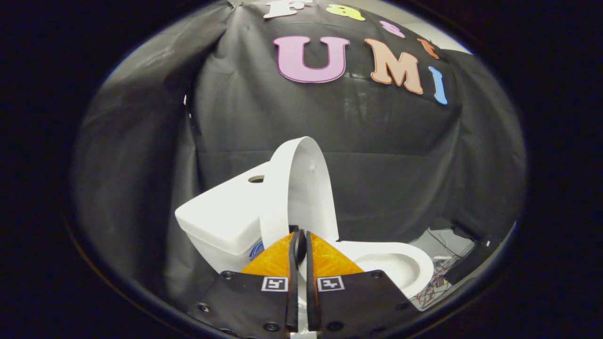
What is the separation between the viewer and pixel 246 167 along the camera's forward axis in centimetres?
58.2

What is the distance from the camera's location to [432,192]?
744 millimetres

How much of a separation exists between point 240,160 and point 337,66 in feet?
1.919

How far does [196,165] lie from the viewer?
0.507 metres

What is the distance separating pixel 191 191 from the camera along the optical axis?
0.484 metres

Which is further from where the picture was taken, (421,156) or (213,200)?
(421,156)

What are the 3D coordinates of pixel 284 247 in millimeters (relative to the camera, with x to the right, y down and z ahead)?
(-16, 66, 110)

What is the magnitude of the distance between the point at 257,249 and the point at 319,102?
57.1cm

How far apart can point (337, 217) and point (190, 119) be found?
828 mm

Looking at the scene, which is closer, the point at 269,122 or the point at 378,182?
the point at 269,122

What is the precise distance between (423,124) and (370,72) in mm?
403

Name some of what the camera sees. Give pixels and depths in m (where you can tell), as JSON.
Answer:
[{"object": "open bowl", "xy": [401, 263]}, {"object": "white tank", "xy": [221, 214], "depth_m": 0.166}, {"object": "toilet lid", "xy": [301, 188]}]

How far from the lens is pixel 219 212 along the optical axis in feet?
0.558

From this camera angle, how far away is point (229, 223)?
15.1 centimetres

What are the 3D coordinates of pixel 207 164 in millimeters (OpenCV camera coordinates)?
(-404, -55, 543)

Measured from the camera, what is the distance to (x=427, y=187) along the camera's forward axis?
72.8cm

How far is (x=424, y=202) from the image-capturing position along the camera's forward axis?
0.757 meters

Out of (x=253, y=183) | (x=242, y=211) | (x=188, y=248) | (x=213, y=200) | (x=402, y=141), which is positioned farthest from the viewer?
(x=402, y=141)
